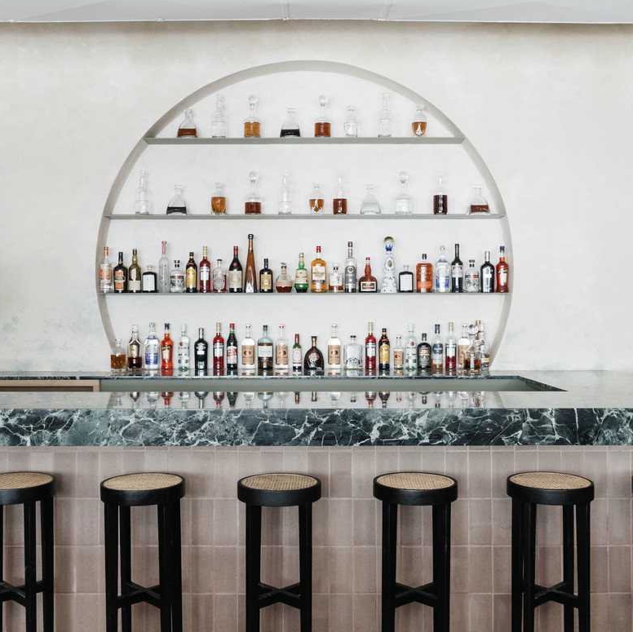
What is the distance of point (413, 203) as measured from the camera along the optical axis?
14.7 ft

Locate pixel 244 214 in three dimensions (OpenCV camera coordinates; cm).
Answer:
(-45, -63, 439)

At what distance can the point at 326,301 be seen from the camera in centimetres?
449

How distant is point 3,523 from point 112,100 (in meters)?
2.65

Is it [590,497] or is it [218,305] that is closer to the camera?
[590,497]

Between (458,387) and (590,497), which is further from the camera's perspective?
(458,387)

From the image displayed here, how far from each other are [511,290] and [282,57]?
6.51 ft

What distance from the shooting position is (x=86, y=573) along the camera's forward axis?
2.71m

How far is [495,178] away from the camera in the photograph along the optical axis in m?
4.35

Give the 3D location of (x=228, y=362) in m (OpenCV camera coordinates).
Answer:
(-0.54, 0.29, 4.37)

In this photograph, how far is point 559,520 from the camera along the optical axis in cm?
279

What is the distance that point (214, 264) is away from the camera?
176 inches

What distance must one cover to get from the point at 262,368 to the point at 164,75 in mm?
1879

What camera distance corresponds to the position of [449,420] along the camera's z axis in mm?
2449

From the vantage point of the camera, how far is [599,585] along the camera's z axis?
277 cm

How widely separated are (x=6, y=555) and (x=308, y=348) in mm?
2231

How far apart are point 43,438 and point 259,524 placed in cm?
80

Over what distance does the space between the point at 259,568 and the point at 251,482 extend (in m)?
0.32

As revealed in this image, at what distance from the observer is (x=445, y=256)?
4.51 m

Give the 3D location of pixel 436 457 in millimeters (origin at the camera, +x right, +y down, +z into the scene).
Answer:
(457, 543, 2746)
